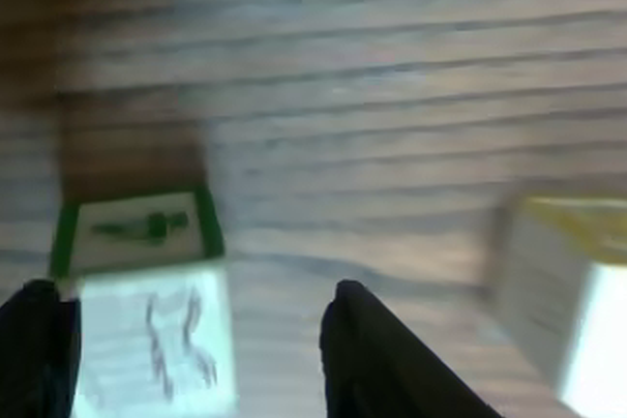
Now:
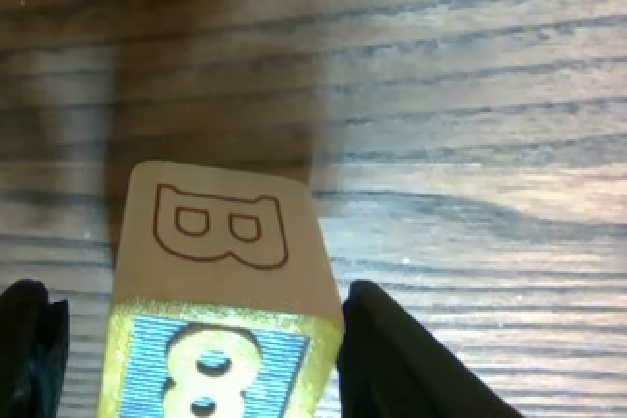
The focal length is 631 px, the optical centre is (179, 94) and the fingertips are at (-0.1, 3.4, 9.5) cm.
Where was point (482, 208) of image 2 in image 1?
[357, 268]
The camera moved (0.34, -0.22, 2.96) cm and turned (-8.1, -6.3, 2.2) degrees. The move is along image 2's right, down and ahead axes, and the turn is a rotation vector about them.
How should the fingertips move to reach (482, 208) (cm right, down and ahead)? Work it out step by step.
Same point in image 1: (357, 268)
Lens distortion: small
Corrected for the turn = (357, 268) rotated by (8.1, 6.3, -2.2) degrees = (433, 171)
Parallax in x = 433 - 482 = -49 px
Pixels from centre = 433 - 179 = 254 px
Depth = (focal length · move right - pixels from centre · move ahead) / parallax = (631 · 0.34 - 254 · 2.96) / (-49) = (214.54 - 751.84) / (-49) = -537.3 / (-49) = 11.0 cm
Right of the camera = (x - centre x) · depth / focal length = (482 - 179) · 11.0 / 631 = 5.3 cm
Down from the camera = (y - centre y) · depth / focal length = (208 - 94) · 11.0 / 631 = 2.0 cm
From the fingertips = (right, down, depth) - fingertips = (5.3, 2.0, 11.0) - (-0.1, 3.4, 9.5) = (5.4, -1.4, 1.5) cm
Is that point where the fingertips would close? no
